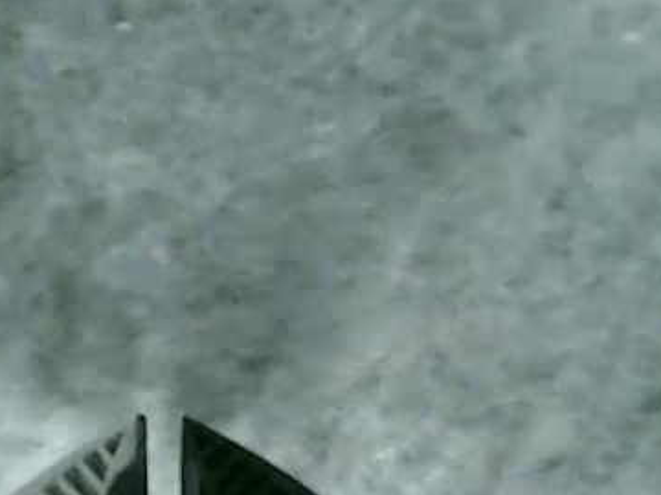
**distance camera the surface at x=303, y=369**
~12.1 cm.

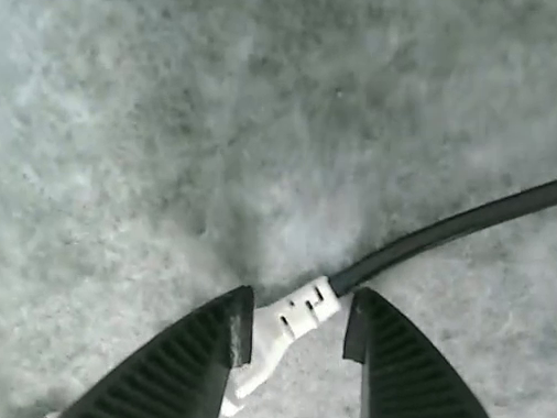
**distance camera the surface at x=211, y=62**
~10.1 cm.

